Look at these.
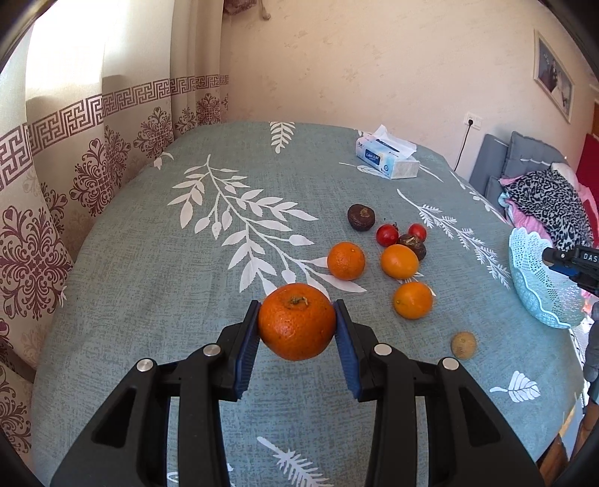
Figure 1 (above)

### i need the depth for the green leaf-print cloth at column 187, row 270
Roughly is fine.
22 cm

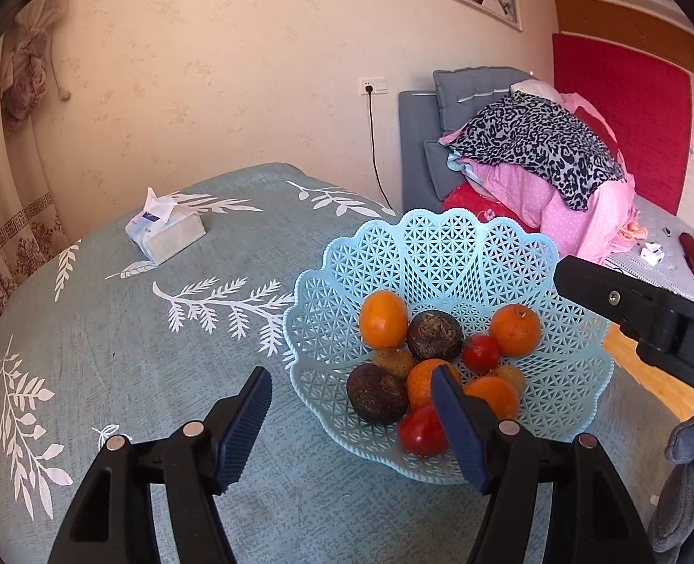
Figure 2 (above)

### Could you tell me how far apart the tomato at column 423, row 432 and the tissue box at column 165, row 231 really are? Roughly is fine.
37 cm

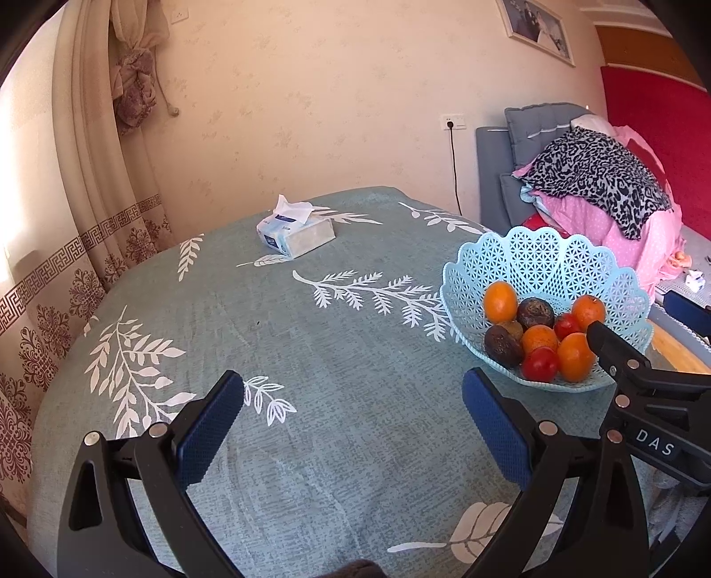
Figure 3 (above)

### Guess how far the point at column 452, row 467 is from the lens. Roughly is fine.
14 cm

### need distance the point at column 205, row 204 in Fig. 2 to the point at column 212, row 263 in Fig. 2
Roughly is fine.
21 cm

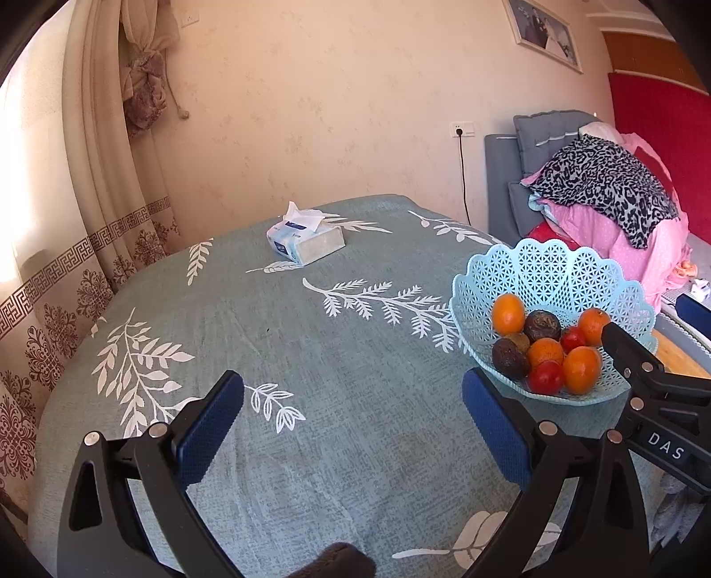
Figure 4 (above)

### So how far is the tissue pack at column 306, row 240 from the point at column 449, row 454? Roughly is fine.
36 cm

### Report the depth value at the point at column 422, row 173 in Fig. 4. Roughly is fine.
129 cm

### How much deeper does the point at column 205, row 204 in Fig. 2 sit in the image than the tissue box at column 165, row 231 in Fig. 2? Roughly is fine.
14 cm

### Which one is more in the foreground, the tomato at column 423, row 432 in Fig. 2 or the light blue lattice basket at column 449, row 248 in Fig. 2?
the tomato

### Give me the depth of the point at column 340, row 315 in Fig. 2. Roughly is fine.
21 cm

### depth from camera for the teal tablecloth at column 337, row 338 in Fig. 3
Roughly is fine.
27 cm

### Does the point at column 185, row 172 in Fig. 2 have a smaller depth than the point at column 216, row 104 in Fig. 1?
no

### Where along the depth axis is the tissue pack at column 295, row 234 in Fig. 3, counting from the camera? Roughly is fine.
42 cm

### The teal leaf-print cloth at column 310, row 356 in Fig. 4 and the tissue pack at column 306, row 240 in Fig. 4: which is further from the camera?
the tissue pack

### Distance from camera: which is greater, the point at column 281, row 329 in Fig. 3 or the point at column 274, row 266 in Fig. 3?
the point at column 274, row 266 in Fig. 3

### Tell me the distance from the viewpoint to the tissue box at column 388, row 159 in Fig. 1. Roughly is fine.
41 cm

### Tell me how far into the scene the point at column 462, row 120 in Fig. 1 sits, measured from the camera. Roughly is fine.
104 cm

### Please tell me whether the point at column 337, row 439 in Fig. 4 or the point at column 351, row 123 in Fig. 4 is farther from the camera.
the point at column 351, row 123 in Fig. 4

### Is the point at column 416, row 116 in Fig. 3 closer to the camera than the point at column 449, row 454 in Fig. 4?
no

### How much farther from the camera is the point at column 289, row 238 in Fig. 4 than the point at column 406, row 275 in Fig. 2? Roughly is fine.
19 cm

